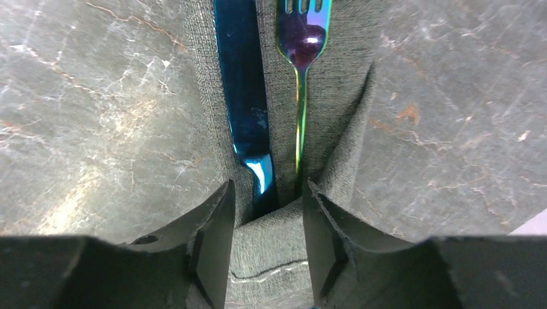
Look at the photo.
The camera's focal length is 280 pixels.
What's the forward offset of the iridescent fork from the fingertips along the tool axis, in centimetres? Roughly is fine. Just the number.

3

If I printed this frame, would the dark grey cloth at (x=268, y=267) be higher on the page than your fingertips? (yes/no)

no

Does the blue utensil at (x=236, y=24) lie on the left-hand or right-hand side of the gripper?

left

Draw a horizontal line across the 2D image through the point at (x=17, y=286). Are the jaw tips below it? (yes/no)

no

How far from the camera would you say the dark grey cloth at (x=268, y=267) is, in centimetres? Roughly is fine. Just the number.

19

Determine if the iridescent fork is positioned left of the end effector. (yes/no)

no

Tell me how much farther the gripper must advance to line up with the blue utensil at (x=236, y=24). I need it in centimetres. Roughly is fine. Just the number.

3

